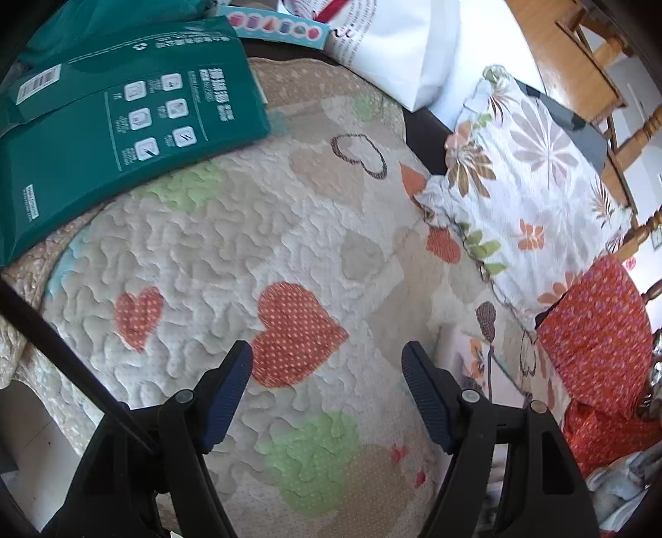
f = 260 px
What's nearer the camera in this picture, the spot at (237,244) or the spot at (124,356)?
The spot at (124,356)
Guess how far the spot at (389,490) is from the lens. Use mm.
About 176 millimeters
How far away does the spot at (343,263) sit from the point where this was shot in mm?
About 269 millimeters
Need depth of the spot at (406,321) from the camera. Use mm.
About 289 millimeters
If I drew a straight line from the spot at (389,490) to the spot at (124,356), how long would it be in mm?
About 257 millimeters
Quick one: depth of the spot at (191,149) in mm?
About 195 millimeters
